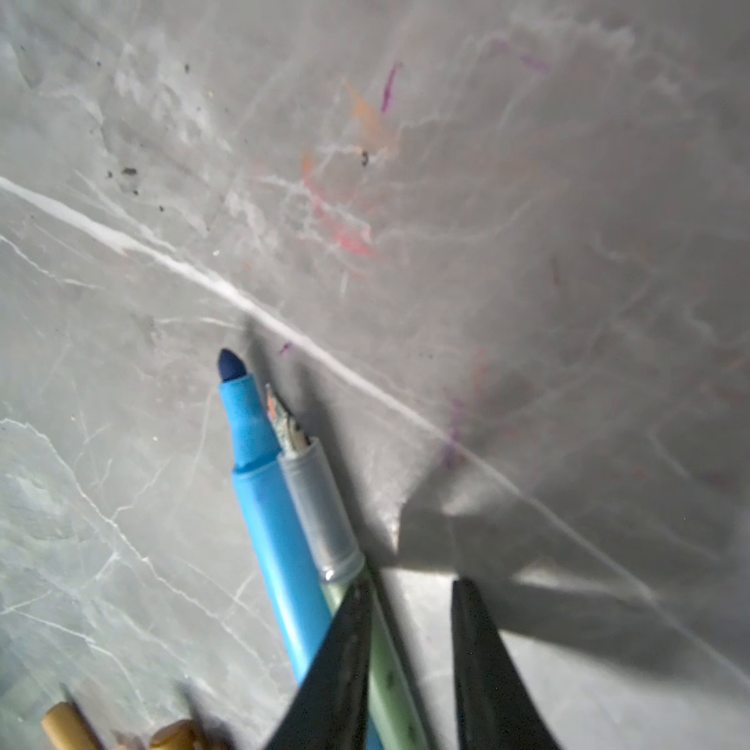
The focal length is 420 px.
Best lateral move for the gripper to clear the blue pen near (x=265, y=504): right.
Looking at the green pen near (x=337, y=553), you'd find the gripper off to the right in this shot.
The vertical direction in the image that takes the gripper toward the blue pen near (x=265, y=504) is up.
